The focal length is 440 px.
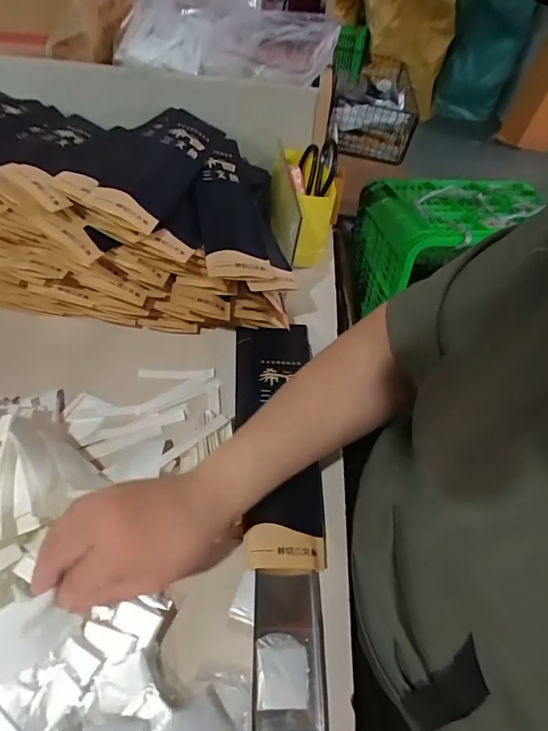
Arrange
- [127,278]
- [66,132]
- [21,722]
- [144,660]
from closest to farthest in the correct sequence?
[21,722] < [144,660] < [127,278] < [66,132]

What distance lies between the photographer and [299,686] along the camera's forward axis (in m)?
0.336

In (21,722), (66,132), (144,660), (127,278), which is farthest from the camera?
(66,132)

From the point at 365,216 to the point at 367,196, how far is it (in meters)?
0.065

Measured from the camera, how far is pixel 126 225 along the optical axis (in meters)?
0.460

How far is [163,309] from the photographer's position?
54.8cm

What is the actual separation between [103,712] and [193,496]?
160 millimetres

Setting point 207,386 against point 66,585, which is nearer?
point 66,585

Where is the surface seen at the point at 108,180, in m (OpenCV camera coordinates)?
(-0.201, -0.225, 0.535)

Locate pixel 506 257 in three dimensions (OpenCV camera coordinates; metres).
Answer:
(0.151, -0.070, 0.287)

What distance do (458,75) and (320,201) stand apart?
228.9cm

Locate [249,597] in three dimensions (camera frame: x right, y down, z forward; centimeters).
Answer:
(-2.1, 20.1, 38.1)

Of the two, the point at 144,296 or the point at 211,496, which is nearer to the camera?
the point at 211,496

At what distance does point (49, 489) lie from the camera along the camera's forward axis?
0.383 metres

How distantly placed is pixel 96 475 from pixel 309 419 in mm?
219

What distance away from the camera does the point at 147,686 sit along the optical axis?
327mm

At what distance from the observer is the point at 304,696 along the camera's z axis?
33.3cm

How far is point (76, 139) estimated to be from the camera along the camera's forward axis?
0.593m

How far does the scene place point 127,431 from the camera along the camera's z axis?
473 millimetres

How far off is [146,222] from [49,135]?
248 mm

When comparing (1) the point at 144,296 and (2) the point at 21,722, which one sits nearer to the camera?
(2) the point at 21,722

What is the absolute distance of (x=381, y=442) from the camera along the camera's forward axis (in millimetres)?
417

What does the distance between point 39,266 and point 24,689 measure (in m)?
0.405
